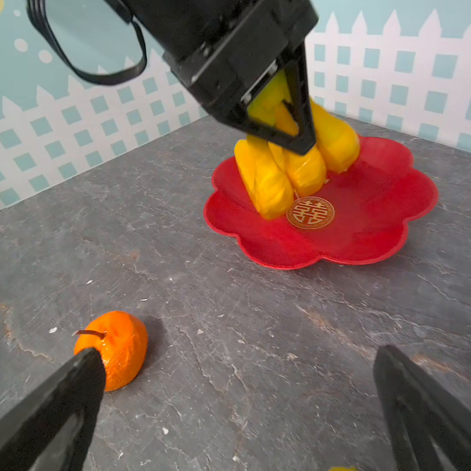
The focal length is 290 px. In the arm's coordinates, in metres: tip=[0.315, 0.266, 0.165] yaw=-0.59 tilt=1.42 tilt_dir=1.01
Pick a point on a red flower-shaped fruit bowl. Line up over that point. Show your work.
Red flower-shaped fruit bowl: at (368, 224)
Spot straight below the gripper: below the picture
Offset right in the picture ≈ 0.132 m
Offset up in the picture ≈ 0.206 m
Picture right, in the arm's axes = (cos(yaw), sin(yaw)) = (cos(-0.59), sin(-0.59)) = (0.831, -0.556)
Picture up, in the arm's axes = (-sin(yaw), cos(yaw)) = (0.556, 0.831)
Move = offset right × picture right + offset up × picture up = 0.132 × (0.831, -0.556) + 0.206 × (0.556, 0.831) = (0.224, 0.098) m
Goal = tip + move = (0.315, 0.266) + (0.224, 0.098) = (0.539, 0.364) m
Length of the move = √(0.224² + 0.098²) = 0.244 m
Lined up already (within 0.02 m)? 0.244 ≥ 0.02, so no
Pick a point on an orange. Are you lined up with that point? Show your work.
Orange: at (121, 344)
Spot straight below the gripper: below the picture
Offset right in the picture ≈ -0.117 m
Offset up in the picture ≈ 0.084 m
Picture right, in the arm's axes = (cos(yaw), sin(yaw)) = (cos(-0.59), sin(-0.59)) = (0.831, -0.556)
Picture up, in the arm's axes = (-sin(yaw), cos(yaw)) = (0.556, 0.831)
Move = offset right × picture right + offset up × picture up = -0.117 × (0.831, -0.556) + 0.084 × (0.556, 0.831) = (-0.051, 0.135) m
Goal = tip + move = (0.315, 0.266) + (-0.051, 0.135) = (0.264, 0.401) m
Length of the move = √((-0.051)² + 0.135²) = 0.144 m
Lined up (within 0.02 m)? 0.144 ≥ 0.02, so no
